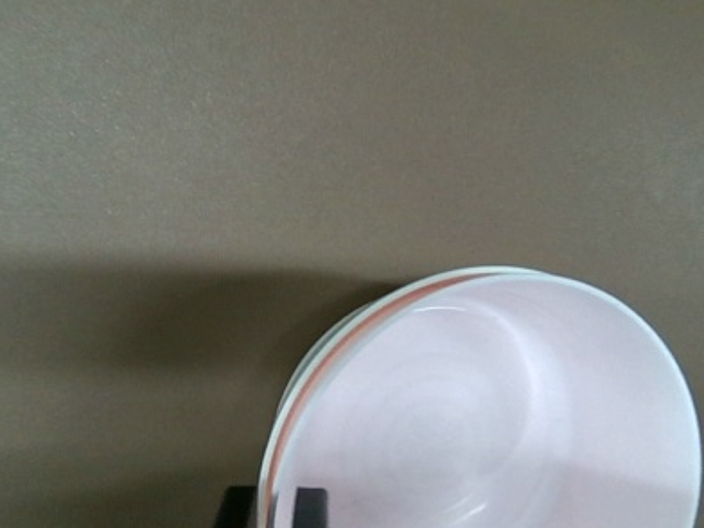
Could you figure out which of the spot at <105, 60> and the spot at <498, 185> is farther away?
spot at <498, 185>
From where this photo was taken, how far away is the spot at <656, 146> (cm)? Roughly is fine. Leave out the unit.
23
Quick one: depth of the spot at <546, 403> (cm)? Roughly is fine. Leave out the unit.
20
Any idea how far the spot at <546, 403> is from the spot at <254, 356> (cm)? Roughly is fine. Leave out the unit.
9
